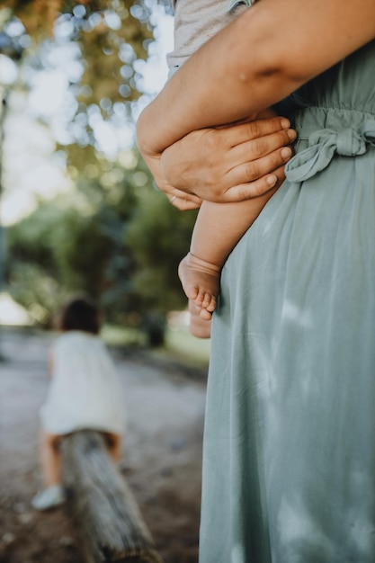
[INFO] the blurred child in background at pixel 78,394 width across: 0.29m.
[INFO] estimated width of the child's shoe at pixel 49,497: 0.08m.
[INFO] measured distance the blurred child in background at pixel 78,394 to the child's shoe at pixel 49,497: 0.41m.
